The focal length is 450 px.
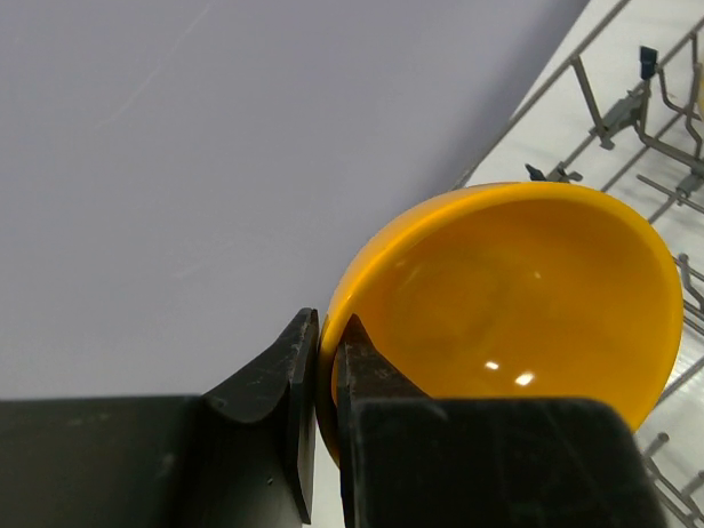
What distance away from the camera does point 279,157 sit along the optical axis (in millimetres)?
375

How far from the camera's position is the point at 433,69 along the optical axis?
1.382ft

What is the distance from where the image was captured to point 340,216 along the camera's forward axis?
1.455 feet

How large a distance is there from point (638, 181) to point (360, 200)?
24.0cm

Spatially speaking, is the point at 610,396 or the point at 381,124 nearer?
the point at 610,396

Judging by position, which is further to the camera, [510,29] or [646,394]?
[510,29]

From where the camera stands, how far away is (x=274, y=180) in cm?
38.4

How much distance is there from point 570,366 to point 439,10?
35.3 centimetres

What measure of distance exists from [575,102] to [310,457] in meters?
0.45

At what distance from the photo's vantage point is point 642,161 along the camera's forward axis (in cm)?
36.7

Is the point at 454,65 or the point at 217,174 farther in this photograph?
the point at 454,65

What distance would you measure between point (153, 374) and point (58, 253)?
148mm

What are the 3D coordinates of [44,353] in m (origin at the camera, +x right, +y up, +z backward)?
(-0.241, -0.070, -0.344)

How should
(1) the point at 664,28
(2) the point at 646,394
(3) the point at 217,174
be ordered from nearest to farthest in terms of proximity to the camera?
1. (2) the point at 646,394
2. (3) the point at 217,174
3. (1) the point at 664,28

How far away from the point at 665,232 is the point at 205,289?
0.37m

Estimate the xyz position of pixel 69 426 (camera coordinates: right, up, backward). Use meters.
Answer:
(-0.021, -0.012, -0.033)

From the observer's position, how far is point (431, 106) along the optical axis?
0.44 meters

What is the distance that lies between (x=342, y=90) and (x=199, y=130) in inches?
4.92

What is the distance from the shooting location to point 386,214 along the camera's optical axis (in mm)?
478

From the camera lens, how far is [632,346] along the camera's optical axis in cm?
14.1

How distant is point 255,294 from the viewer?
0.43 meters

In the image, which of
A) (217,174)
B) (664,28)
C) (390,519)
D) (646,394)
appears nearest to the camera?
(390,519)

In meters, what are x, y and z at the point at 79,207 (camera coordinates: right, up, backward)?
(-0.190, 0.039, -0.308)
